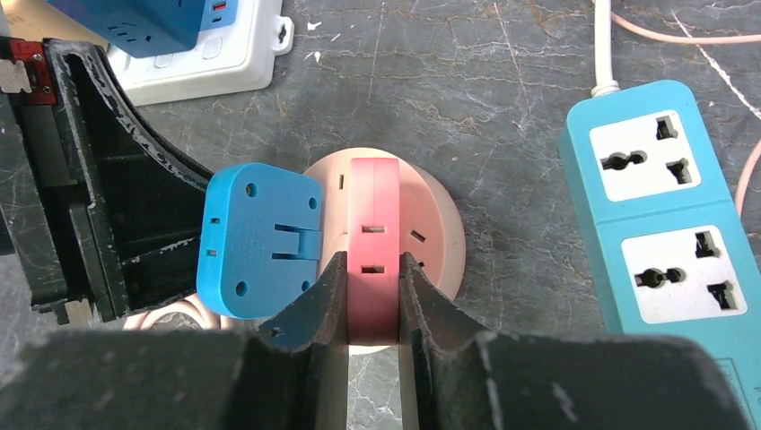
From the spot where the gripper fingertips meet, where is the blue plastic plug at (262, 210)? I want three numbers in metres, along the camera axes x right, y down, z forward. (-0.046, -0.019, 0.009)
Find the displacement vector from the gripper fingertips to the white power strip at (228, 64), in metres, with components along the camera axes, x right, y down, z forward. (-0.094, -0.114, 0.097)
